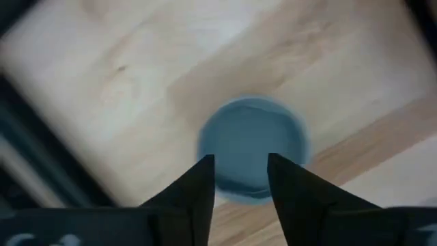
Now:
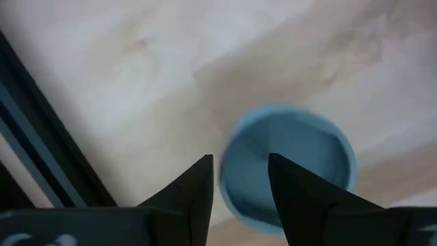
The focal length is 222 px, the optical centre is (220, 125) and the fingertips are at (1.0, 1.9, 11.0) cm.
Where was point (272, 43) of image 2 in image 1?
[231, 52]
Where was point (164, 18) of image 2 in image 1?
[136, 46]
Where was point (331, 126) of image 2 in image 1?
[288, 115]
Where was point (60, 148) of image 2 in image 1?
[69, 163]
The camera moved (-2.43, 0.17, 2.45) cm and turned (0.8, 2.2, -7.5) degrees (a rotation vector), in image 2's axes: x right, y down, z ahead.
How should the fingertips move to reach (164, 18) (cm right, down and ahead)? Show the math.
Match in image 1: (136, 46)
Lens distortion: small
Without the rotation = (136, 46) rotated by (-0.8, -2.2, 7.5) degrees = (138, 37)
Shift in x = 138 - 164 = -26 px
Pixels from centre = 138 - 220 = -82 px
Depth = (focal length · move right - pixels from centre · move ahead) / shift = (222 · (-2.43) - (-82) · 2.45) / (-26) = (-539.46 - (-200.9)) / (-26) = -338.56 / (-26) = 13.0 cm
Right of the camera = (x - centre x) · depth / focal length = (164 - 220) · 13.0 / 222 = -3.3 cm
Down from the camera = (y - centre y) · depth / focal length = (18 - 125) · 13.0 / 222 = -6.3 cm
Offset = (right, down, depth) - fingertips = (-3.3, -6.3, 13.0) - (1.0, 1.9, 11.0) = (-4.3, -8.2, 2.0) cm
Would closing now pinch that exact spot? no
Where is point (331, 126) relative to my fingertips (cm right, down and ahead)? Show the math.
Match in image 1: (288, 115)
Lens distortion: small
Without the rotation = (288, 115) rotated by (-0.8, -2.2, 7.5) degrees = (279, 126)
Shift in x = 279 - 331 = -52 px
Pixels from centre = 279 - 220 = 59 px
Depth = (focal length · move right - pixels from centre · move ahead) / shift = (222 · (-2.43) - 59 · 2.45) / (-52) = (-539.46 - 144.55) / (-52) = -684.01 / (-52) = 13.2 cm
Right of the camera = (x - centre x) · depth / focal length = (331 - 220) · 13.2 / 222 = 6.6 cm
Down from the camera = (y - centre y) · depth / focal length = (126 - 125) · 13.2 / 222 = 0.1 cm
Offset = (right, down, depth) - fingertips = (6.6, 0.1, 13.2) - (1.0, 1.9, 11.0) = (5.6, -1.8, 2.2) cm
Would closing now pinch that exact spot? no
